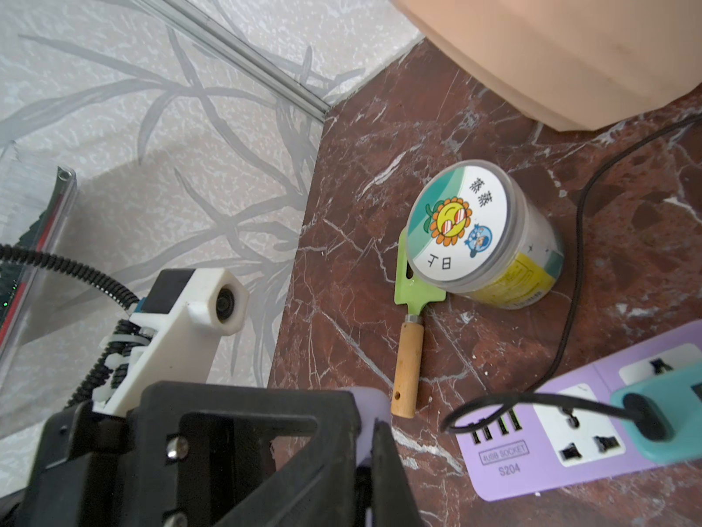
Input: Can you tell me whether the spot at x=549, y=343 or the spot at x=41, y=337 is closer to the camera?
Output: spot at x=549, y=343
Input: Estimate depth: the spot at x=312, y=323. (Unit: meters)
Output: 0.47
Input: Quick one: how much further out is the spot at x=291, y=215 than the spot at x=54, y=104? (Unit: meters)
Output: 0.21
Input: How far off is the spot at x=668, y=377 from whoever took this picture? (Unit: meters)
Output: 0.11
